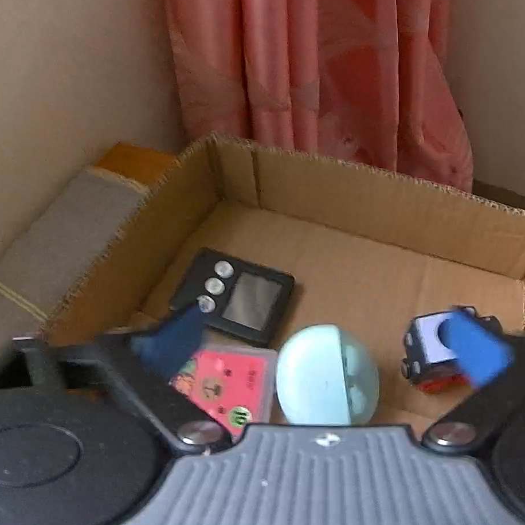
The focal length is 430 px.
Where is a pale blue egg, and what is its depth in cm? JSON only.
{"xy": [325, 375], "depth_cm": 18.8}
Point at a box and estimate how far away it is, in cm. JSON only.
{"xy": [399, 218], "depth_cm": 28.1}
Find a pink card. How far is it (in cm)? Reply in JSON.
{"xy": [221, 382], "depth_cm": 21.1}
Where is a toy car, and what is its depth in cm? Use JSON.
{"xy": [433, 356], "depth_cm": 19.0}
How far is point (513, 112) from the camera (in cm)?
90.2
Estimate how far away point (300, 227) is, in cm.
31.2
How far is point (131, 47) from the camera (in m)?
0.391
